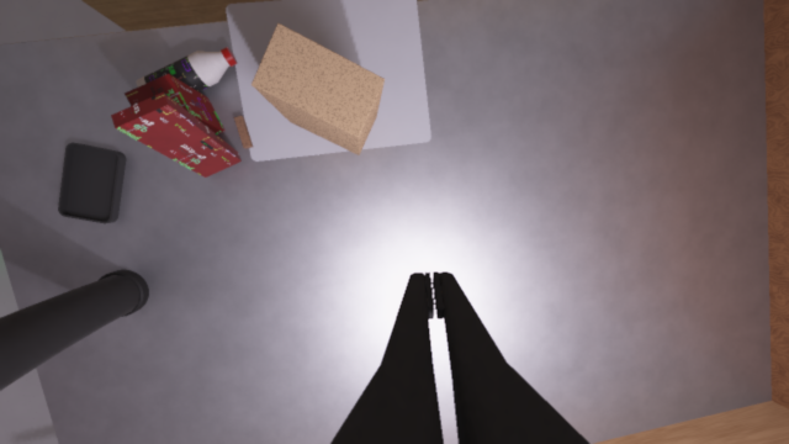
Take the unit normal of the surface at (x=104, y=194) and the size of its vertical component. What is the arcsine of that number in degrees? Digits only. 90
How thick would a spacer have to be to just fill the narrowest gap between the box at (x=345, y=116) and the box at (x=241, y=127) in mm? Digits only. 82
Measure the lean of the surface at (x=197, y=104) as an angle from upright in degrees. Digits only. 0
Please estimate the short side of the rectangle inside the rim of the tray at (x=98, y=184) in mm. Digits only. 85
